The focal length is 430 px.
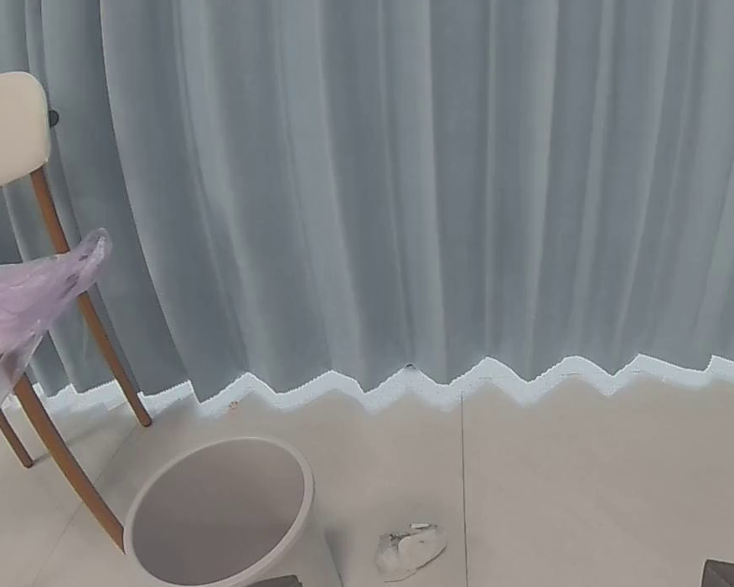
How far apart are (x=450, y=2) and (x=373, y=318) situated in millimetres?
590

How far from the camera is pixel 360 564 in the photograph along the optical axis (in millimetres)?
571

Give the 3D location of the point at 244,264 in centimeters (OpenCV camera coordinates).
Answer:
(-24.7, -6.1, 91.1)

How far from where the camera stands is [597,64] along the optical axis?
62.9 centimetres

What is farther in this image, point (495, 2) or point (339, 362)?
point (339, 362)

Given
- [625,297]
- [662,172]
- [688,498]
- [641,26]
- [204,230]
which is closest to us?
[688,498]

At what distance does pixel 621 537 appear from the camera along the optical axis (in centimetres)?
48.5

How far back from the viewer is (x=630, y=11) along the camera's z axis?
0.585 m

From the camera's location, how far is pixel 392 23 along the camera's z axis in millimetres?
704

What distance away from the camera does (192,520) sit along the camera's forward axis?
53.1 centimetres

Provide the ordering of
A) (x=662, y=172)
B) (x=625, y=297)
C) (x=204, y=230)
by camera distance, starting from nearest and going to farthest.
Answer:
(x=662, y=172), (x=625, y=297), (x=204, y=230)

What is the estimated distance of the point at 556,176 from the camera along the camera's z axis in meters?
0.702

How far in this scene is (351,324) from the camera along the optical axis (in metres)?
0.911

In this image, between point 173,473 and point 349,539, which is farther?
point 349,539

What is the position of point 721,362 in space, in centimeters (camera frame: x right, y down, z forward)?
(81.3, 13.7, 77.8)

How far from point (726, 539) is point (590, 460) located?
263 mm

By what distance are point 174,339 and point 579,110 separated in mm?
912

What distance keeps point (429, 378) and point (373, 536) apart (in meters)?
0.410

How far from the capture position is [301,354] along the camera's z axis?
101.3cm

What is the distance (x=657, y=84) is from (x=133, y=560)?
974 millimetres

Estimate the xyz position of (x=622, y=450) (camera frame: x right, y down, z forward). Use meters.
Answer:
(0.434, 0.269, 0.633)

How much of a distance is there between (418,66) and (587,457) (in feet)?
2.352

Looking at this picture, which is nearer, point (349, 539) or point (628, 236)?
point (349, 539)
